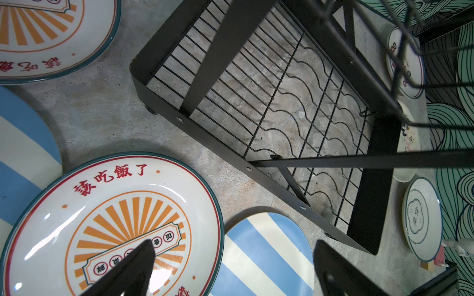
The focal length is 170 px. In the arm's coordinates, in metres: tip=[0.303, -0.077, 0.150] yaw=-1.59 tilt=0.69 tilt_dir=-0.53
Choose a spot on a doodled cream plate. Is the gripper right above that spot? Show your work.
Doodled cream plate: pixel (130, 197)
Going straight down, the gripper lands at: (193, 206)
Gap right in the image ≈ -0.072 m
Gap up in the image ≈ 0.014 m
Image right, in the arm's axes = (cos(yaw), sin(yaw)) = (cos(-1.59), sin(-1.59)) = (-0.019, -1.000)
Image up, in the arm's axes = (-sin(yaw), cos(yaw)) = (1.000, -0.019)
Move = gap right × image right + gap up × image up = -0.072 × (-0.019, -1.000) + 0.014 × (1.000, -0.019) = (0.015, 0.072) m
Target = tip + move = (0.303, -0.077) + (0.015, 0.072) = (0.318, -0.005) m
Distance to move = √(0.015² + 0.072²) = 0.074 m
Lined up (within 0.02 m)? 0.074 ≥ 0.02, so no
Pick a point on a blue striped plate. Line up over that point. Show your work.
Blue striped plate: pixel (267, 265)
Going straight down, the gripper lands at: (193, 206)
Gap right in the image ≈ 0.117 m
Gap up in the image ≈ -0.095 m
Image right, in the arm's axes = (cos(yaw), sin(yaw)) = (cos(-1.59), sin(-1.59)) = (-0.019, -1.000)
Image up, in the arm's axes = (-sin(yaw), cos(yaw)) = (1.000, -0.019)
Move = gap right × image right + gap up × image up = 0.117 × (-0.019, -1.000) + (-0.095) × (1.000, -0.019) = (-0.097, -0.115) m
Target = tip + move = (0.303, -0.077) + (-0.097, -0.115) = (0.206, -0.192) m
Distance to move = √((-0.097)² + (-0.115)²) = 0.150 m
Lined up already (within 0.02 m)? 0.150 ≥ 0.02, so no
